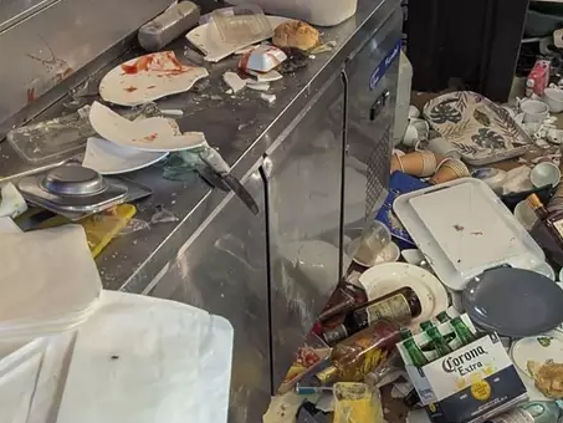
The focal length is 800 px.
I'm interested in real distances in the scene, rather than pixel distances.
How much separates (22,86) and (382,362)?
958 millimetres

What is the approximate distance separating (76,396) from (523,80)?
2345 mm

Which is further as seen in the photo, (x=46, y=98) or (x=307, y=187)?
(x=307, y=187)

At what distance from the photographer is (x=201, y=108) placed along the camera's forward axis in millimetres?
1254

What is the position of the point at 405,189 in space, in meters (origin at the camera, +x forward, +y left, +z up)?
(2.21, -0.34, 0.06)

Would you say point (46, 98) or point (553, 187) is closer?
point (46, 98)

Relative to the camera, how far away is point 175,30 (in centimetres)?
143

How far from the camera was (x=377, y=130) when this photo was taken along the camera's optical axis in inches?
73.2

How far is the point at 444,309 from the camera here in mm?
1857

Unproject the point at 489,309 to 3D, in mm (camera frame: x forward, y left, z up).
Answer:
(1843, -476, -224)

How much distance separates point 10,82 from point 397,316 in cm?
100

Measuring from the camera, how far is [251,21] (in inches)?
58.0

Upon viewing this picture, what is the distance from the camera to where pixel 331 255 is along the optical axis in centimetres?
171

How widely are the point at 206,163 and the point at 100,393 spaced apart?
0.41 metres

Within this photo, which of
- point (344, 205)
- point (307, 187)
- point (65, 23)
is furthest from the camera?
point (344, 205)

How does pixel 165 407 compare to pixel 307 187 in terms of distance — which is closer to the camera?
pixel 165 407

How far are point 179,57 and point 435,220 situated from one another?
37.1 inches

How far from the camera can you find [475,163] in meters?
2.36

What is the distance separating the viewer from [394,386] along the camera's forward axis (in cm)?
172

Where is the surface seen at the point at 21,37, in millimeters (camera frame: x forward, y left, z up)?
(1131, 368, 245)

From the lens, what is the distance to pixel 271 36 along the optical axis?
144 cm

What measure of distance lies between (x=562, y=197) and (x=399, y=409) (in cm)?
82

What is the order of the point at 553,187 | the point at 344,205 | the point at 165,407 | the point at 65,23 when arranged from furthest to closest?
1. the point at 553,187
2. the point at 344,205
3. the point at 65,23
4. the point at 165,407
